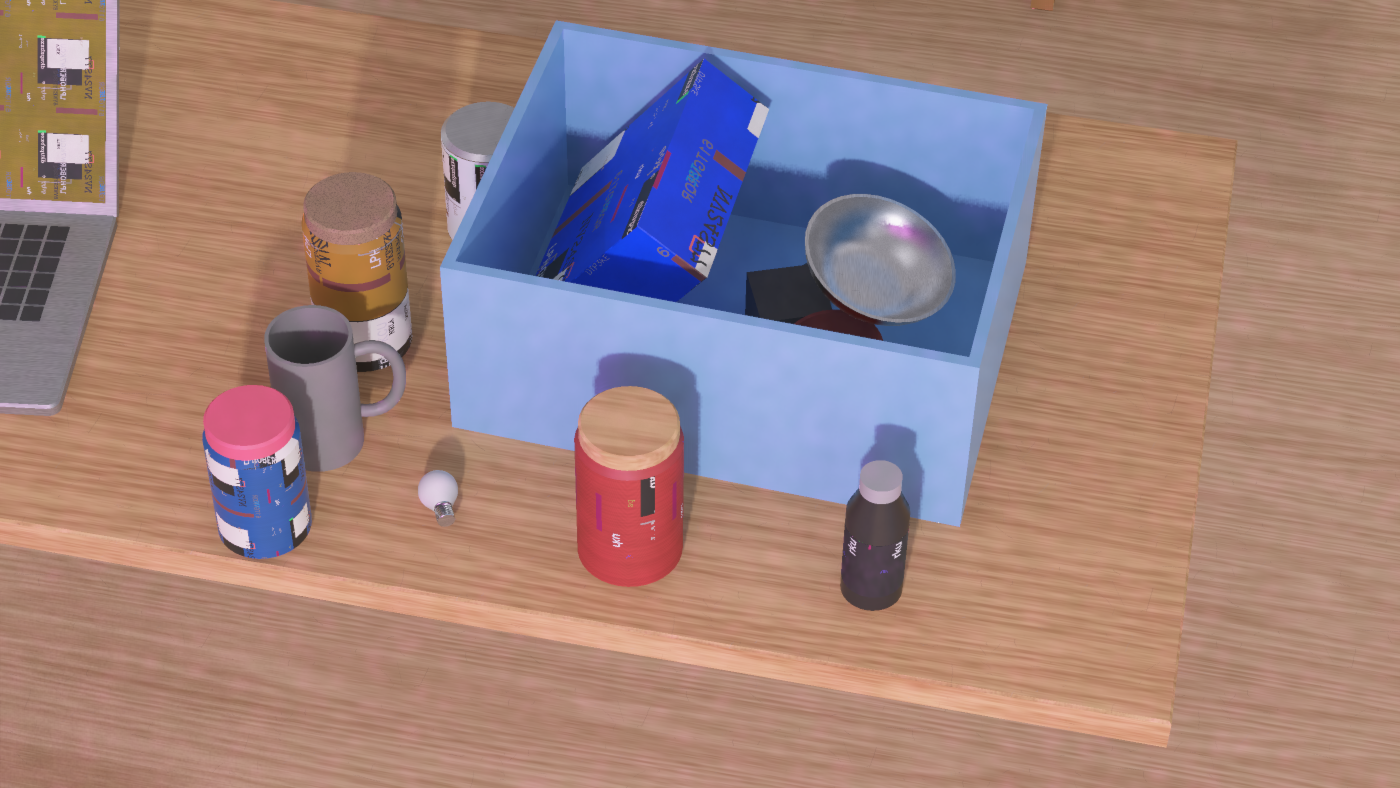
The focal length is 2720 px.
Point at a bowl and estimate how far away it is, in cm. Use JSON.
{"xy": [879, 260], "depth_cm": 214.2}
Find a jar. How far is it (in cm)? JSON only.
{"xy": [629, 486], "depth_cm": 191.1}
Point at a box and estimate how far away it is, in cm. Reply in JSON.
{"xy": [660, 192], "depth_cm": 203.6}
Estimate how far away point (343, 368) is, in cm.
201.2
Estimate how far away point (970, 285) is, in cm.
222.2
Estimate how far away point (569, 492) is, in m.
2.06
